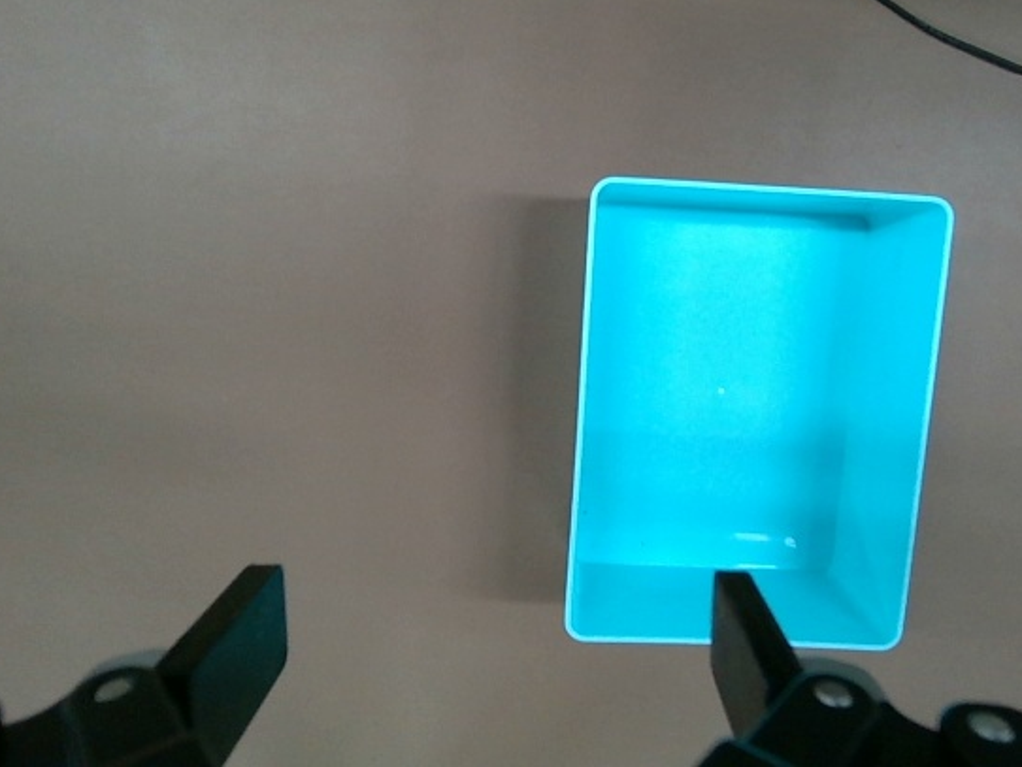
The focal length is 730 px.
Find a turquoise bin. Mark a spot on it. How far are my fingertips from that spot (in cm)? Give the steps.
Where the fingertips would meet: pixel (504, 583), depth ~ 16.4 cm
Turquoise bin: pixel (764, 319), depth ~ 58.5 cm
Ahead = object depth - fingertip depth = 58.5 - 16.4 = 42.1 cm
Right of the fingertips ~ 18.1 cm
Down from the fingertips ~ -5.8 cm
Total distance = sqrt(ahead**2 + right**2 + down**2) = sqrt(42.1**2 + 18.1**2 + (-5.8)**2) = 46.2 cm
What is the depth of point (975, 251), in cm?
58.6
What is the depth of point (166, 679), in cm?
11.3
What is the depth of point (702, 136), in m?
0.568
